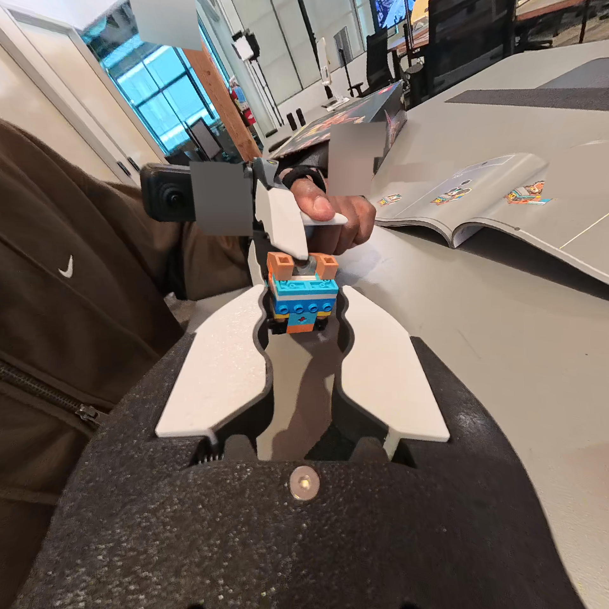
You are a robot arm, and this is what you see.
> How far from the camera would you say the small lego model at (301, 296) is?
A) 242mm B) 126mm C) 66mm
B)
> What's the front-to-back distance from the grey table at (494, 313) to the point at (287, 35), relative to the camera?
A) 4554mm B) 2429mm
A)
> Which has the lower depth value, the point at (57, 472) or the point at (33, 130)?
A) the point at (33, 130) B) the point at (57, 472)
B)
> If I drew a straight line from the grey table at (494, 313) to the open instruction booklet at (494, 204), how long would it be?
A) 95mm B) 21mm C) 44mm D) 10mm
A)
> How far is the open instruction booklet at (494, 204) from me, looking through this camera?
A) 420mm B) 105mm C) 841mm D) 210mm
D)
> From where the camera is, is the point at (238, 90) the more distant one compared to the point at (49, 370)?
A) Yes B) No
A)
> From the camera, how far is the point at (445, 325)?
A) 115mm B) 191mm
B)
